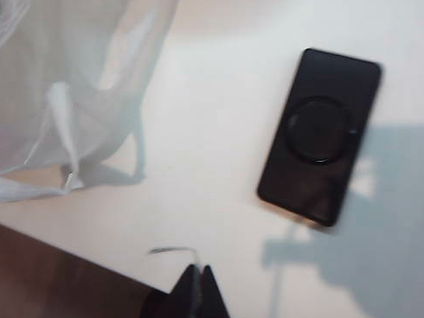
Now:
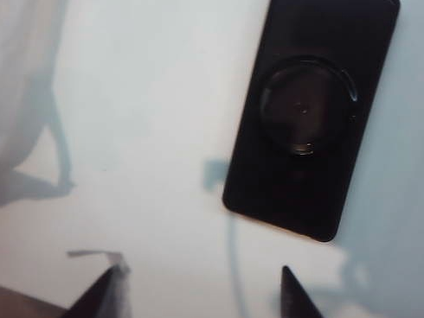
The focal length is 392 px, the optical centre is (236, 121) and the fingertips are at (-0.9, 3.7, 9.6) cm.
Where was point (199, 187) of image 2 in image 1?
[239, 184]
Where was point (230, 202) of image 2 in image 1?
[262, 191]
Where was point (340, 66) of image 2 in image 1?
[343, 104]
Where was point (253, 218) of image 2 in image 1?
[277, 206]
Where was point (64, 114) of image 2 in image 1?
[146, 125]
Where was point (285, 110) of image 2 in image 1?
[305, 129]
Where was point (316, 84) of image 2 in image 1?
[328, 115]
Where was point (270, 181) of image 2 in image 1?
[292, 178]
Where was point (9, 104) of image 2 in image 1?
[114, 111]
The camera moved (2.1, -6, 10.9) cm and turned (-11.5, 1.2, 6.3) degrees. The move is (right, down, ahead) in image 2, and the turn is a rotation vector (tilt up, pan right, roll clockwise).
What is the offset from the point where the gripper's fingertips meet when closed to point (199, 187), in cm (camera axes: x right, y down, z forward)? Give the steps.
Match in image 1: (239, 184)
Lens distortion: small
Without the rotation = (239, 184) rotated by (11.5, -1.2, -6.3) degrees = (233, 105)
Shift in y = 105 - 187 = -82 px
Pixels from centre = 105 - 121 = -16 px
Depth = (focal length * move down - pixels from centre * move ahead) / shift = (392 * (-6) - (-16) * 10.9) / (-82) = (-2352 - (-174.4)) / (-82) = -2177.6 / (-82) = 26.6 cm
Right of the camera = (x - centre x) * depth / focal length = (199 - 236) * 26.6 / 392 = -2.5 cm
Down from the camera = (y - centre y) * depth / focal length = (187 - 121) * 26.6 / 392 = 4.5 cm
From the fingertips = (right, down, depth) - fingertips = (-2.5, 4.5, 26.6) - (-0.9, 3.7, 9.6) = (-1.6, 0.8, 17.0) cm
Between the fingers? no
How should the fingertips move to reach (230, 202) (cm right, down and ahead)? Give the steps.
Match in image 1: (262, 191)
Lens distortion: small
Without the rotation = (262, 191) rotated by (11.5, -1.2, -6.3) degrees = (257, 109)
Shift in y = 109 - 202 = -93 px
Pixels from centre = 109 - 121 = -12 px
Depth = (focal length * move down - pixels from centre * move ahead) / shift = (392 * (-6) - (-12) * 10.9) / (-93) = (-2352 - (-130.8)) / (-93) = -2221.2 / (-93) = 23.9 cm
Right of the camera = (x - centre x) * depth / focal length = (230 - 236) * 23.9 / 392 = -0.4 cm
Down from the camera = (y - centre y) * depth / focal length = (202 - 121) * 23.9 / 392 = 4.9 cm
From the fingertips = (right, down, depth) - fingertips = (-0.4, 4.9, 23.9) - (-0.9, 3.7, 9.6) = (0.5, 1.2, 14.3) cm
Between the fingers? no
